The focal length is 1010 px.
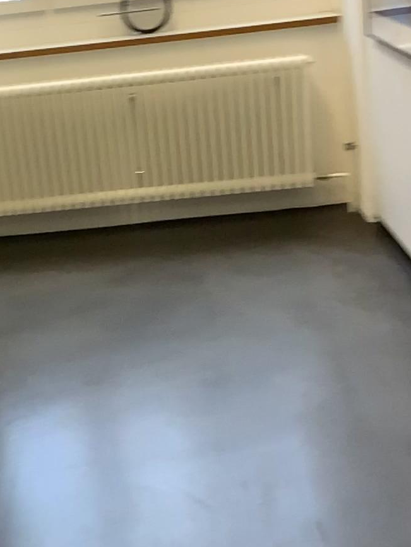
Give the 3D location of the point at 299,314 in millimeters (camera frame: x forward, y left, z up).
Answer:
(3621, -329, -143)

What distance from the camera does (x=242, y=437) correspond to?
9.27ft

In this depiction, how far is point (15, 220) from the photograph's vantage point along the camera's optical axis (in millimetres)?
4622

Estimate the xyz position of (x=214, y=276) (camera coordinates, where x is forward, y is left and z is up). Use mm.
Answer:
(4053, -34, -12)

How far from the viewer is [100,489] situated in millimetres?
2628

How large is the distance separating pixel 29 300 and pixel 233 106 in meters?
1.32

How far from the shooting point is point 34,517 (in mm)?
2524

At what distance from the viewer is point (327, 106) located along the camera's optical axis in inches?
182

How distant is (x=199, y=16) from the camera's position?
15.0 ft

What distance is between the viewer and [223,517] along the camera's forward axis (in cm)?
247

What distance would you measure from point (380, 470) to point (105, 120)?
2387 mm

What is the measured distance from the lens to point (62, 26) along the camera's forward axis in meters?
4.60

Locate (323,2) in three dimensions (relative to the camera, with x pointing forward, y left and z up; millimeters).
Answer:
(4501, -527, 1215)

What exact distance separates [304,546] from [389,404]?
2.31 feet

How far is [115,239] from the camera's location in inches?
182
